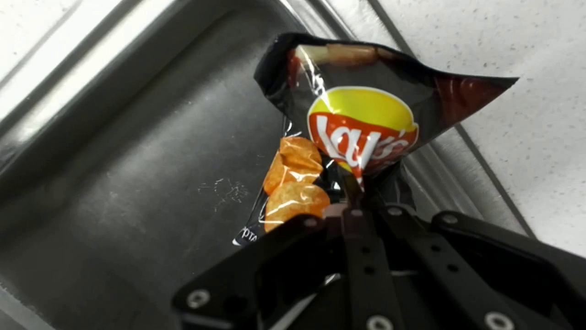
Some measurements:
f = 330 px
**Question:** Could you tell me whether the yellow-and-red logo would fit into a gap 30 millimeters wide?
**Answer:** no

